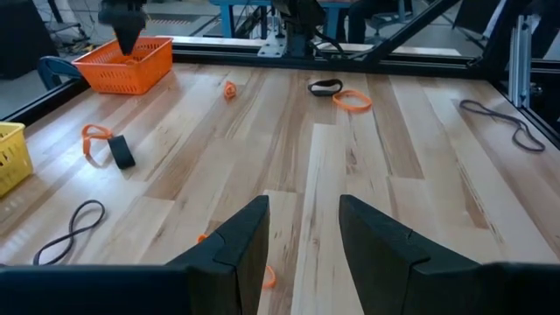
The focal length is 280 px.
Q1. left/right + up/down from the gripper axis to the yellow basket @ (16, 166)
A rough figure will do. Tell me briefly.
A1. Go 30 centimetres to the left and 6 centimetres down.

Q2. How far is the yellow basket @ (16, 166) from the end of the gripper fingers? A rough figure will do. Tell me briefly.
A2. Roughly 35 centimetres.

